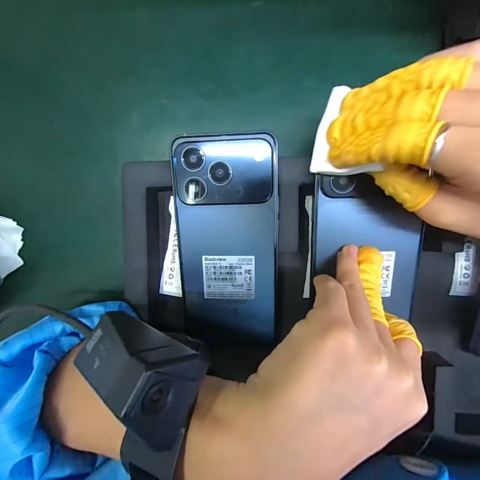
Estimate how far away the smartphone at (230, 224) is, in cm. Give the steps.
Edges: (228, 133), (226, 341)
Real size parallel to the image plane ≈ 15.6 cm
Apparent size = √((228 - 226)² + (341 - 133)²) = 208 px
Focal length ≈ 240 px
Distance from the camera = focal length · real size / apparent size = 240 · 15.6 / 208 = 18.0 cm
